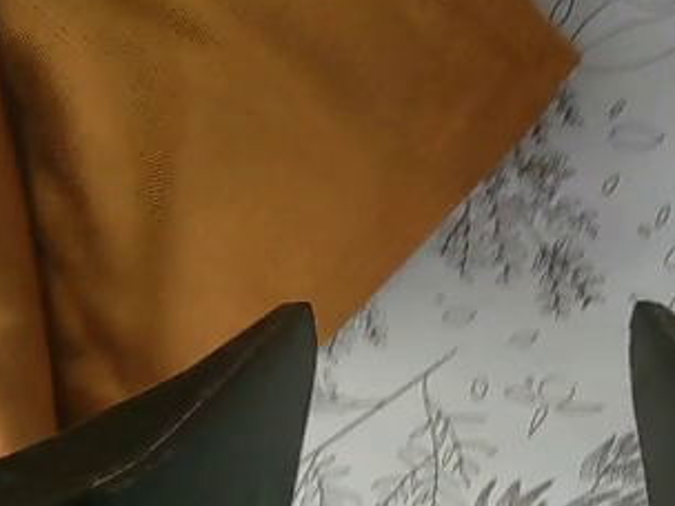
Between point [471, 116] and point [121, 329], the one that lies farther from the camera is point [121, 329].
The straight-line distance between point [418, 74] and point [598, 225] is 4.8 cm.
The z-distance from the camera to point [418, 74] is 16.6 cm.
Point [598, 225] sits 17.3 cm from the camera.
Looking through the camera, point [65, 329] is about 21.6 cm away.
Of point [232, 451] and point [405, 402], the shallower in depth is point [232, 451].
